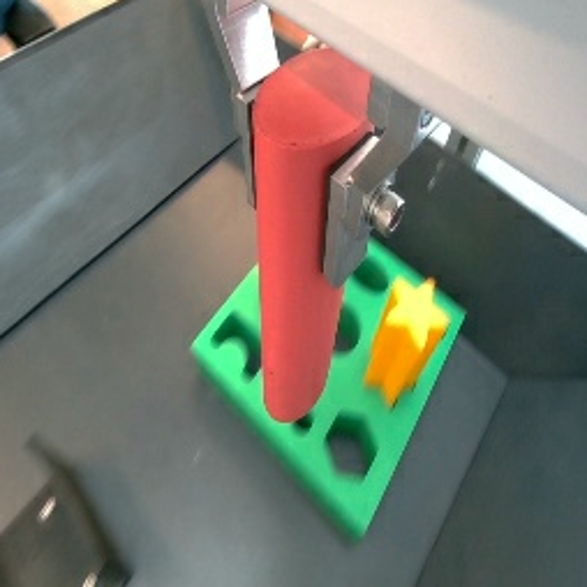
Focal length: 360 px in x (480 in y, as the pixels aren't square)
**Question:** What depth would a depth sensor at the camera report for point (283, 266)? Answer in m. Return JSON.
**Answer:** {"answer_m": 0.151}

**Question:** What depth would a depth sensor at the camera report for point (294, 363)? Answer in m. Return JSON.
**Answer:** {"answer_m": 0.192}

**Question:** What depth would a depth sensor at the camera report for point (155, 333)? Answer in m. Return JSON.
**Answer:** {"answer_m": 0.459}

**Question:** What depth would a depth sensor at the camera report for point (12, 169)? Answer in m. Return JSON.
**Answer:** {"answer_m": 0.446}

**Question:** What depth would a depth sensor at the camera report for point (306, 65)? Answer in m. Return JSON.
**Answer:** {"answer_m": 0.139}

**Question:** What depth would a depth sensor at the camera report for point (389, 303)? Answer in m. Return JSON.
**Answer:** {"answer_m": 0.340}

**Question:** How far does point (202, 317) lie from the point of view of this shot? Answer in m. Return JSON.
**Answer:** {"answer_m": 0.473}

